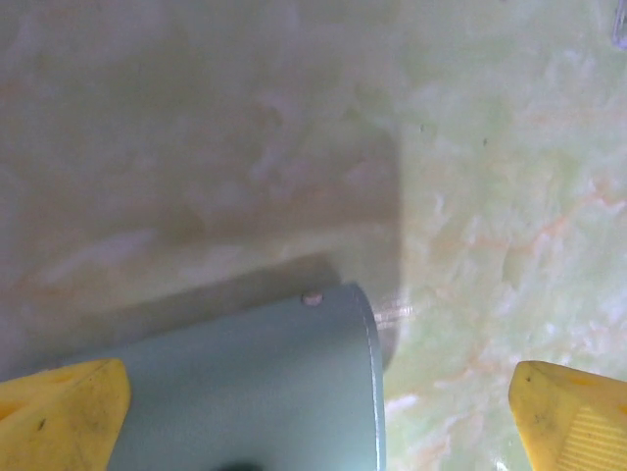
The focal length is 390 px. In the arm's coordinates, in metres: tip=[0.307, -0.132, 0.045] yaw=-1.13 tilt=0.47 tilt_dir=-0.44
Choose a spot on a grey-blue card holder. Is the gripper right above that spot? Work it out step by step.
Grey-blue card holder: at (255, 392)
Spot straight below the gripper: (295, 325)
Error right in the image ~ -0.013 m
Error up in the image ~ -0.014 m
Image right, in the arm's axes = (cos(yaw), sin(yaw)) = (cos(-1.13), sin(-1.13)) = (0.427, -0.904)
Image up, in the arm's axes = (-sin(yaw), cos(yaw)) = (0.904, 0.427)
Move = error right * image right + error up * image up = -0.013 * (0.427, -0.904) + (-0.014) * (0.904, 0.427) = (-0.018, 0.006) m
New position = tip + move = (0.307, -0.132) + (-0.018, 0.006) = (0.289, -0.126) m
Length of the move = sqrt((-0.018)**2 + 0.006**2) = 0.019 m
Lined up (within 0.02 m)? 0.019 < 0.02, so yes
